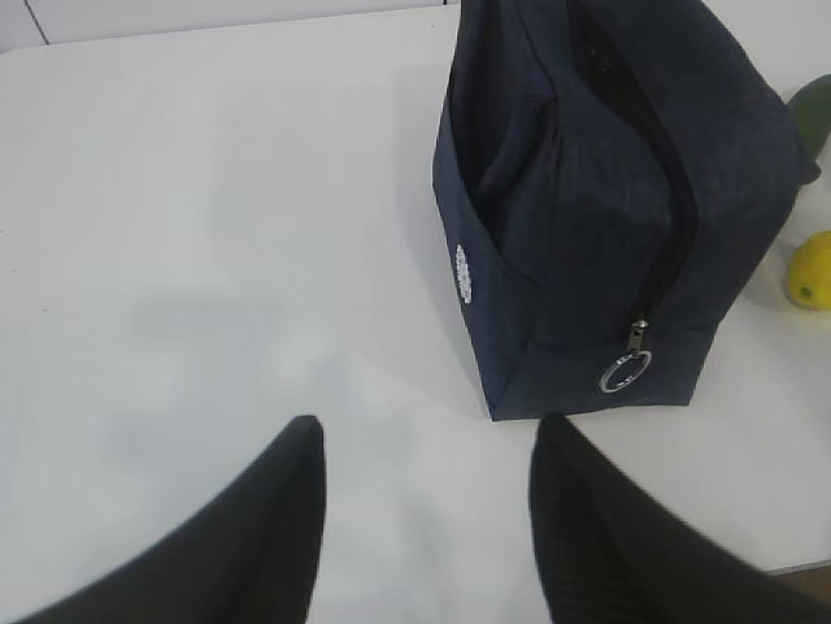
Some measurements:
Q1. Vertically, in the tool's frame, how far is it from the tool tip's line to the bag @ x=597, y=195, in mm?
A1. Up by 19 mm

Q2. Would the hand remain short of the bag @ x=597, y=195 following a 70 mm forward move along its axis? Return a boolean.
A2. True

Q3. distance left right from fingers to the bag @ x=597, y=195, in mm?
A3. Right by 67 mm

